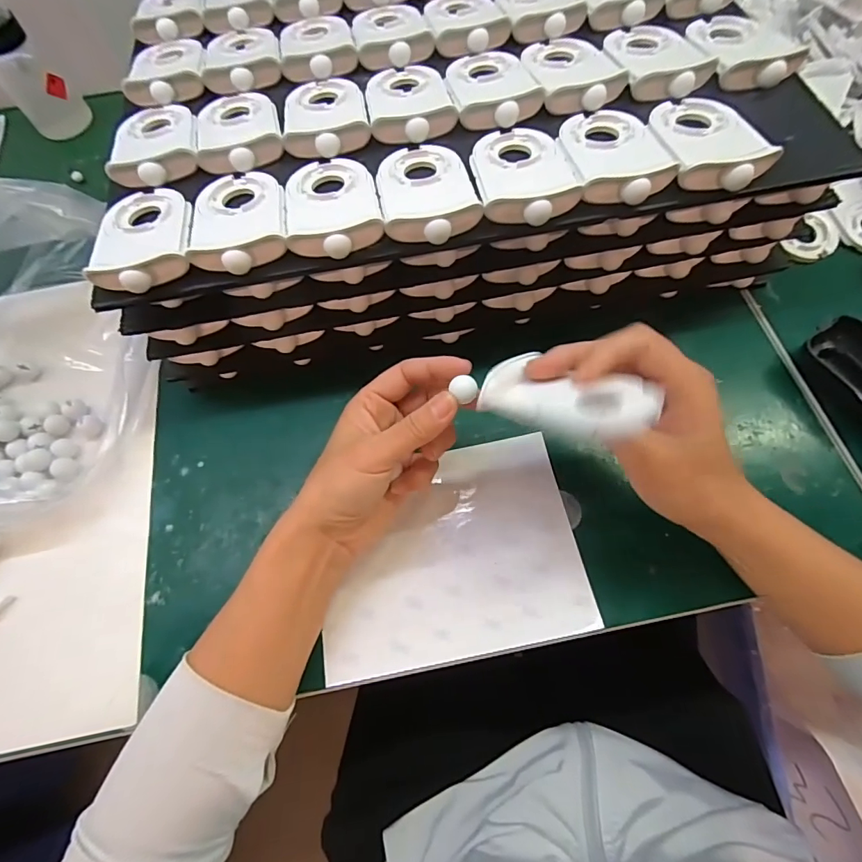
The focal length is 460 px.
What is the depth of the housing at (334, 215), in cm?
28.7
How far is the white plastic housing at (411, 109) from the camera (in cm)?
32.1
